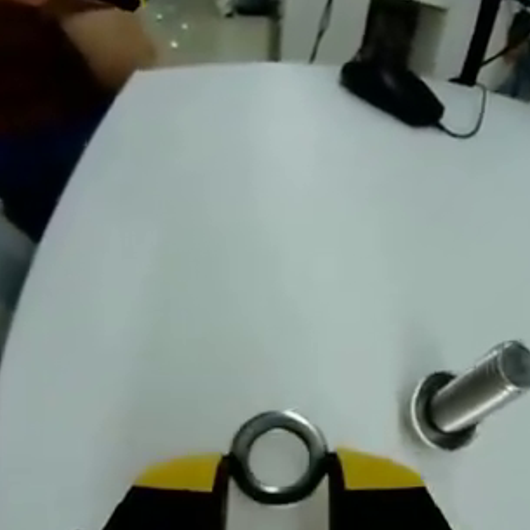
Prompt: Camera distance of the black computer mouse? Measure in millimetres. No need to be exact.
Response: The distance between the camera and the black computer mouse comes out to 282 millimeters.

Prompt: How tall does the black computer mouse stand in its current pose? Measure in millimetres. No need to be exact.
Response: The black computer mouse stands 32 millimeters high.

